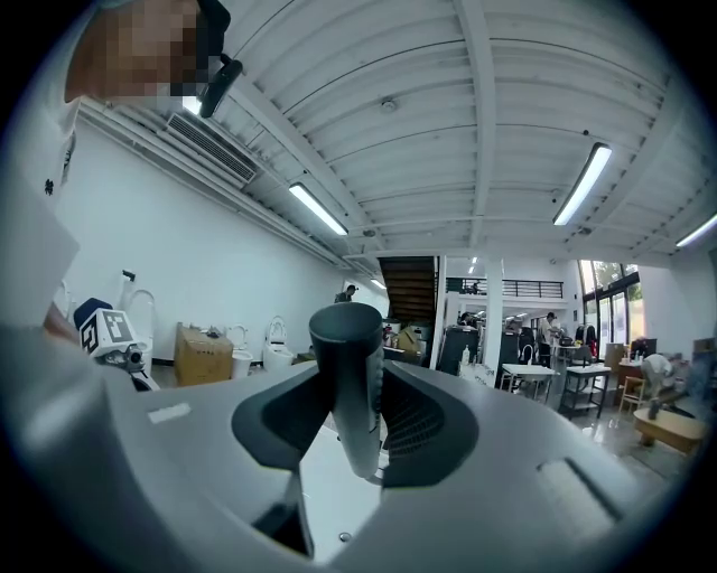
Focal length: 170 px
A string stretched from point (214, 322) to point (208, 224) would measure 1.50 meters.
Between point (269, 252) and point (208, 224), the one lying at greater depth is point (269, 252).
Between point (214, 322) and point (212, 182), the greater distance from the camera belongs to point (214, 322).
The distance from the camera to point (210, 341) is 1.55 meters.
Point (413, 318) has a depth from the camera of 4.82 meters.
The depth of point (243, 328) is 2.33 meters.
